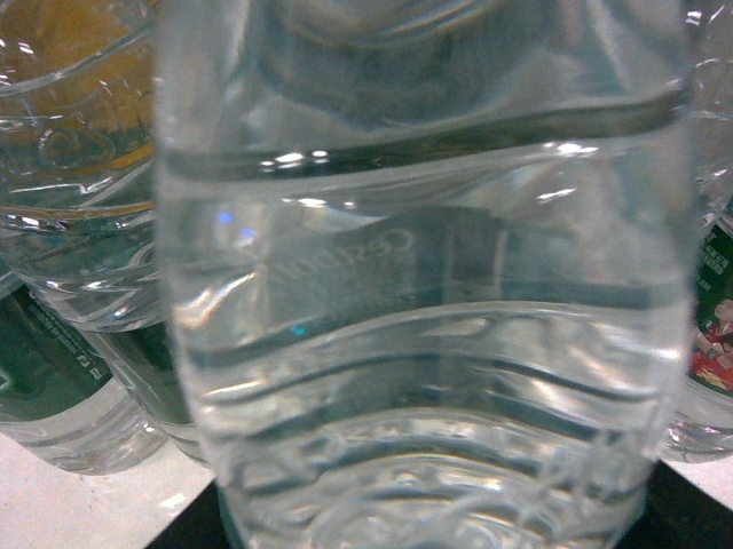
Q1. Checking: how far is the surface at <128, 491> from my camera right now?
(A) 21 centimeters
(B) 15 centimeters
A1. A

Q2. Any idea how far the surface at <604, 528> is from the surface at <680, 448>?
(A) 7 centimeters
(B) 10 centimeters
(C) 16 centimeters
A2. C

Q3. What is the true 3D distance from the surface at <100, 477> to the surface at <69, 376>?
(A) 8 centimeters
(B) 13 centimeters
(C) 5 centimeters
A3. A

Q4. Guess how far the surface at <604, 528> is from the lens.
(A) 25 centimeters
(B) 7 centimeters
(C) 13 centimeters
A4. B

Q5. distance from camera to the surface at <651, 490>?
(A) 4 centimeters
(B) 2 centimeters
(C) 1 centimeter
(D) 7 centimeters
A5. D

